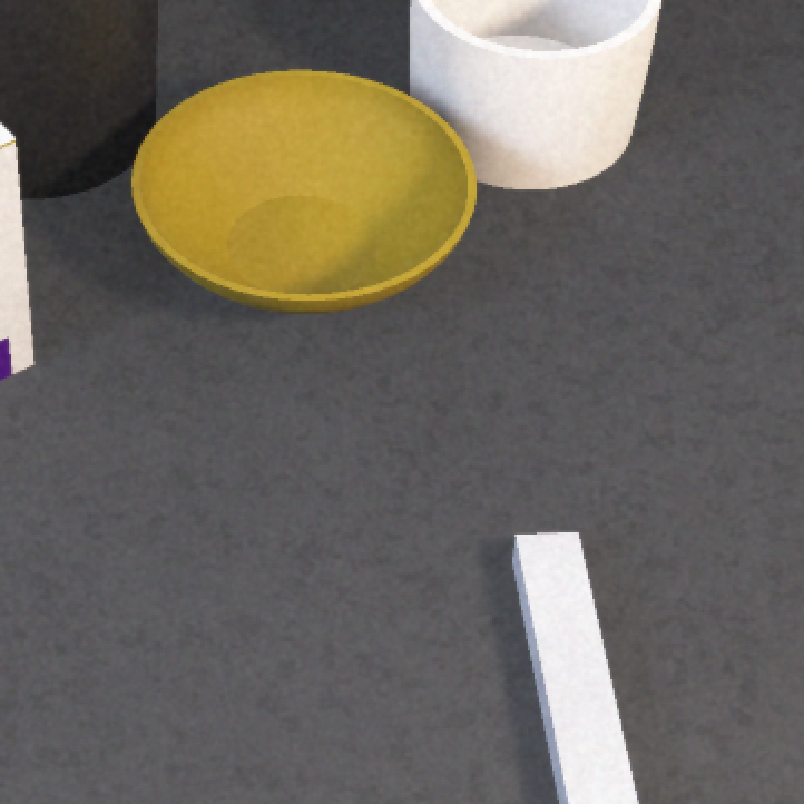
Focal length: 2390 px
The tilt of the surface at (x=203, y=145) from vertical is 42°.
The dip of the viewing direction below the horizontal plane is 47°.
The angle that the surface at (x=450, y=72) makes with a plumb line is 2°.
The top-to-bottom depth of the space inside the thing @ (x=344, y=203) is 2.4 centimetres.
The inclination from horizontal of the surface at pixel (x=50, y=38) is 88°.
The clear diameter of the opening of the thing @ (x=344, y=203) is 8.6 centimetres.
